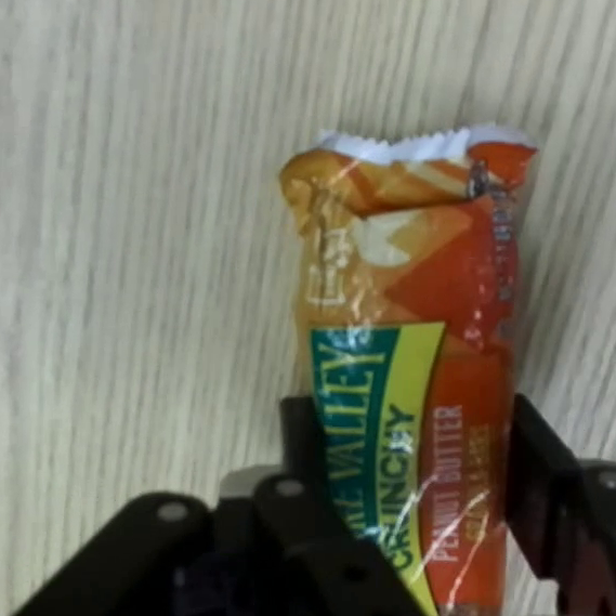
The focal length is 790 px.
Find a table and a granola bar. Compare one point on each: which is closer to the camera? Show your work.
Table: at (125, 306), depth ≈ 17.3 cm
Granola bar: at (407, 274), depth ≈ 14.2 cm
Comparison: 14.2 < 17.3
Closer: granola bar
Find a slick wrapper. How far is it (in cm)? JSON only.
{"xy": [470, 389], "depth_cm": 14.8}
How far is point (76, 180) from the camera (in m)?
0.165
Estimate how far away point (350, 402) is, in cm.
14.9
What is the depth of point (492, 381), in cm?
14.8
